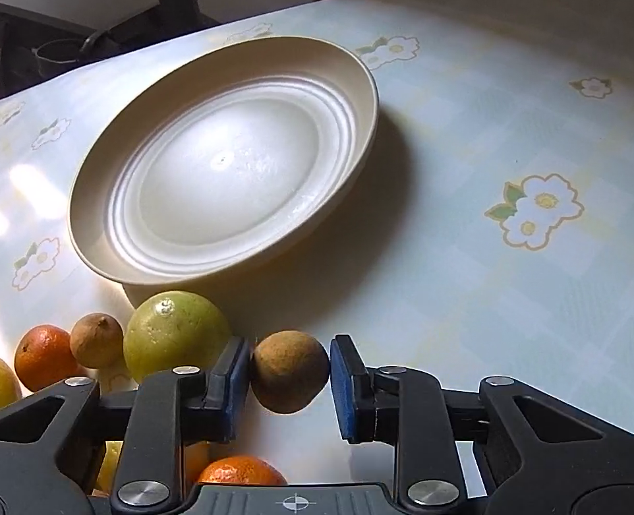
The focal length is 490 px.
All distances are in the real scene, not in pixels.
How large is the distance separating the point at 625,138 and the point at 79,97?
0.453 m

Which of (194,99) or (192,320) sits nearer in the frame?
(192,320)

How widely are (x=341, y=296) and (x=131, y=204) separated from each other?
6.14 inches

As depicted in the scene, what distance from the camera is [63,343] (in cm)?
22.3

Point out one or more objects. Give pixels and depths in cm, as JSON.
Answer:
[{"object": "table", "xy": [609, 181], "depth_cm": 20.3}, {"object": "green citrus", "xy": [174, 332], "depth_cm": 18.4}, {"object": "plate", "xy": [223, 159], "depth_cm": 28.8}, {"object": "small brown fruit", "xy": [289, 372], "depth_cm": 12.5}, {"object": "tangerine", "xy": [44, 352], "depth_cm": 21.5}]

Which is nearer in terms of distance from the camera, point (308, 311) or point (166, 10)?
point (308, 311)

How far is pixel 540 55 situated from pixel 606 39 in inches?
2.07

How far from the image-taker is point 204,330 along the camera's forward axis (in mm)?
190

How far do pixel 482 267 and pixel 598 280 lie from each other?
5.2 cm

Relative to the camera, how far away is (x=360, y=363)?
11.6 cm

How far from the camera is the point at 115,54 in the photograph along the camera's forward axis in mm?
678

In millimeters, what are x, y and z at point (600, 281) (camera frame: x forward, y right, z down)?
(180, 117, 11)

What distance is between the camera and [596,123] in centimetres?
22.4

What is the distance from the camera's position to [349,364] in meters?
0.116

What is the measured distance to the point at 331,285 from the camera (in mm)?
220

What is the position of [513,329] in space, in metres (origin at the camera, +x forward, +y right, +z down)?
(0.183, 0.077, 0.029)

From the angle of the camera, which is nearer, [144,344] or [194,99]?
[144,344]

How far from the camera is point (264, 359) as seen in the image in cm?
12.7
